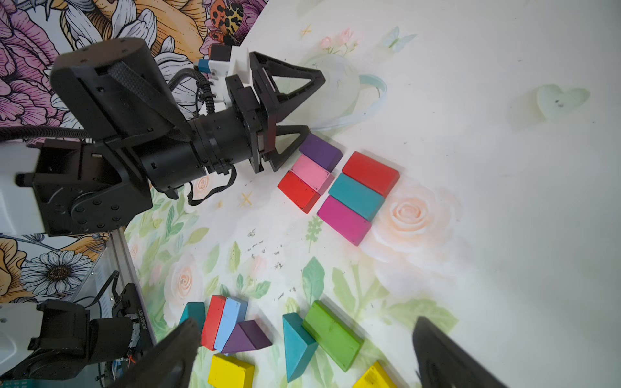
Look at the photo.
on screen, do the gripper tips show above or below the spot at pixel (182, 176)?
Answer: below
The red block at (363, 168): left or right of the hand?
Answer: right
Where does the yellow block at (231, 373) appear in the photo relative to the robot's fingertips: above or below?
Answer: below
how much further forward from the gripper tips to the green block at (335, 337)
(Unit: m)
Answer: 0.077 meters
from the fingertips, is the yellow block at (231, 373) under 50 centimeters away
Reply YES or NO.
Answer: YES
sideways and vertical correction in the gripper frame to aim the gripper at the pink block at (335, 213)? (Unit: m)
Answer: right: 0.034 meters; down: 0.039 meters
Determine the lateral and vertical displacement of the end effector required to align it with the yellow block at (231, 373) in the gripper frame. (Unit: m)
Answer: left: 0.090 meters; down: 0.205 meters
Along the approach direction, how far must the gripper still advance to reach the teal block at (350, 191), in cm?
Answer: 17.4 centimeters
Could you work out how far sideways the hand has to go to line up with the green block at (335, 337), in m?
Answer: right: 0.029 meters
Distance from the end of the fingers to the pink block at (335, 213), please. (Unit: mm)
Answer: 173 millimeters
